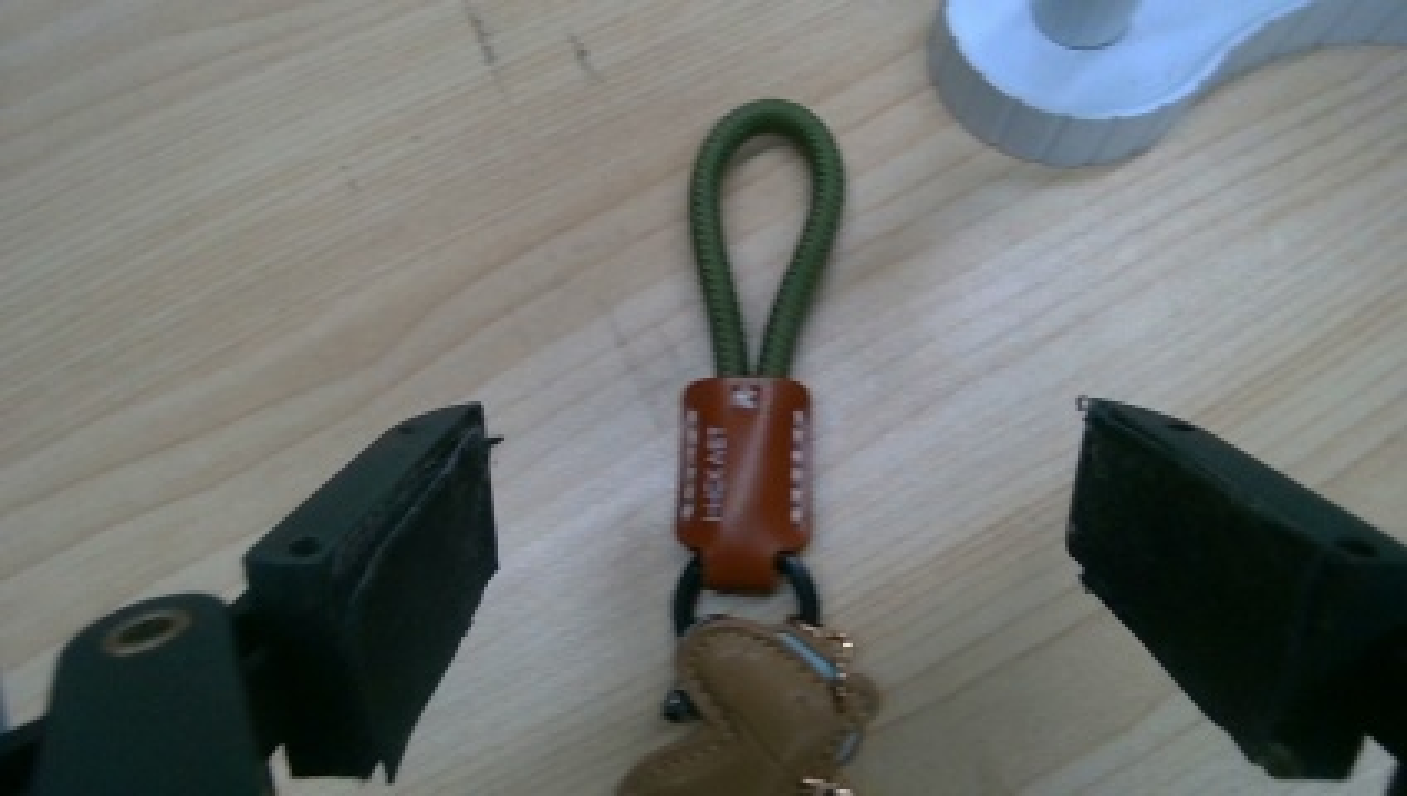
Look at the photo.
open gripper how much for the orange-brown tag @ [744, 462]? 2.4cm
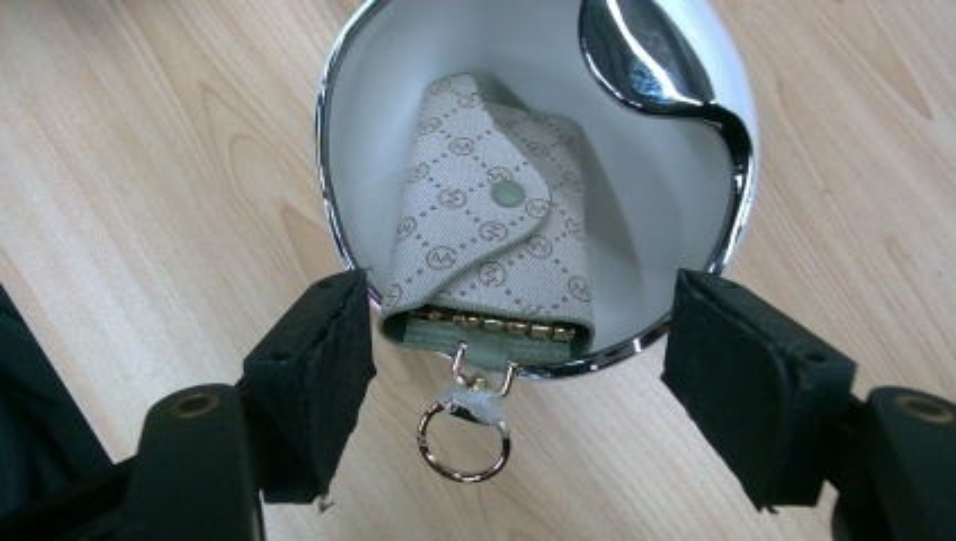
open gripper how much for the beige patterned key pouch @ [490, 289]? 5.8cm
